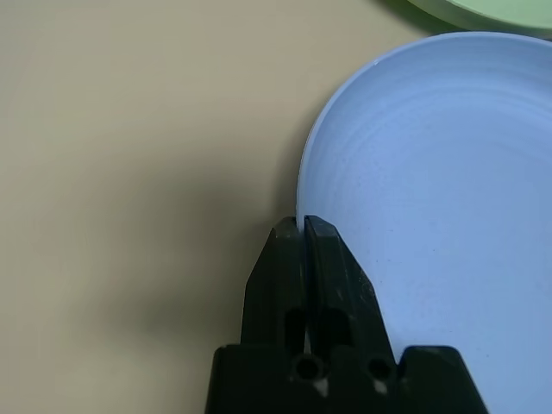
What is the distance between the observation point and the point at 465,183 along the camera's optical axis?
142 mm

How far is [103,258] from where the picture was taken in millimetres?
137

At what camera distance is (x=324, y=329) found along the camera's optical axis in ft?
0.267

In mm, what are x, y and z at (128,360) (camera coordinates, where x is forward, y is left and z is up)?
(130, 57, -59)

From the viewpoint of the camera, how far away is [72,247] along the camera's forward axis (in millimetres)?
137

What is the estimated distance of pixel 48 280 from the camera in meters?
0.135

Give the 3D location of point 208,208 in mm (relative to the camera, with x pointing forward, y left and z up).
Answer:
(142, 29, 0)

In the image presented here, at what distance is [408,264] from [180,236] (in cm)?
9.2

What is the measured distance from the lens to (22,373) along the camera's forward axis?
0.419 feet

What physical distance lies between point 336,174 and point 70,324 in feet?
0.399

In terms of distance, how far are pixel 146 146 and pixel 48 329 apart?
8.3 cm

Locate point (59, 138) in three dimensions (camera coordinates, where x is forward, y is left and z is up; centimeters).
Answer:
(14.4, 9.3, 3.0)

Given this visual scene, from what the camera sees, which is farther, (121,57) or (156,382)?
(121,57)

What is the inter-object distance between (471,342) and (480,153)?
7.9 centimetres

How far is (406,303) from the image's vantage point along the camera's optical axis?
0.424 ft

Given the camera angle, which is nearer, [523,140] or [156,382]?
[156,382]

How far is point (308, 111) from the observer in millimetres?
157

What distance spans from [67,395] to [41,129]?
10.8 cm

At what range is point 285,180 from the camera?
15.0 cm

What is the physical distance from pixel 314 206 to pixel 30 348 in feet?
0.405

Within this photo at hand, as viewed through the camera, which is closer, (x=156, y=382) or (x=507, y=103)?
(x=156, y=382)
